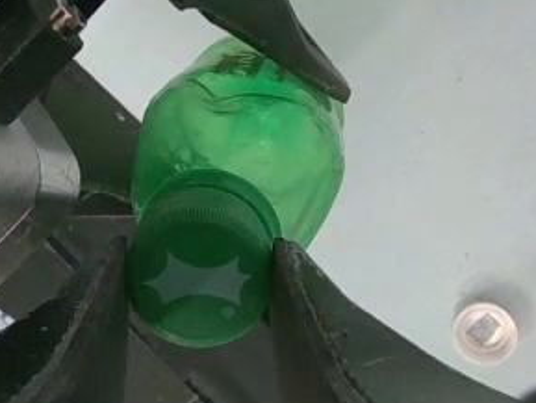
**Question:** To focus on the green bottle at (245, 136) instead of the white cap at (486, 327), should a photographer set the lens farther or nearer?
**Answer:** nearer

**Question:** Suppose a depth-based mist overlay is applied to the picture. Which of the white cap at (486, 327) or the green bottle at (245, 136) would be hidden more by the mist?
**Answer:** the white cap

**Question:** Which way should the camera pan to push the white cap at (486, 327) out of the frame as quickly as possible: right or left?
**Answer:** left

